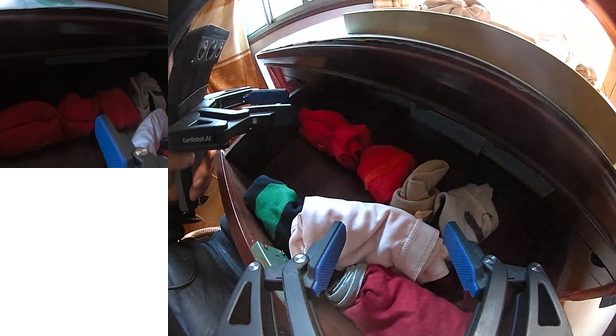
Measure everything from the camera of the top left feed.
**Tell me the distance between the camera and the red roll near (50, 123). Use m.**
roughly 0.167 metres

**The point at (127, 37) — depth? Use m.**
roughly 0.182 metres

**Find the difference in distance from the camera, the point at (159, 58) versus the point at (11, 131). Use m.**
roughly 0.222 metres

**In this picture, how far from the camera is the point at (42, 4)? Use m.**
roughly 0.115 metres

